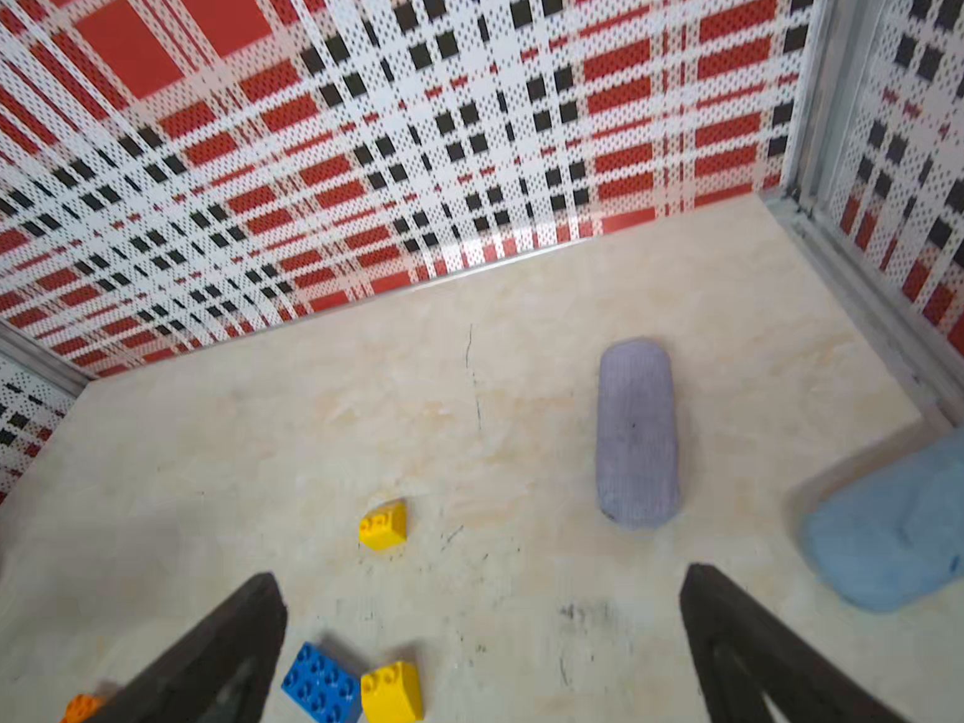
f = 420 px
Measured from the fingertips, the light blue cloth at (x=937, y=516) is 0.308 m away.
Measured sideways from the fingers, the position of the grey pouch is 0.122 m to the right.
The along-axis distance from the fingertips to the grey pouch works out to 0.211 m.
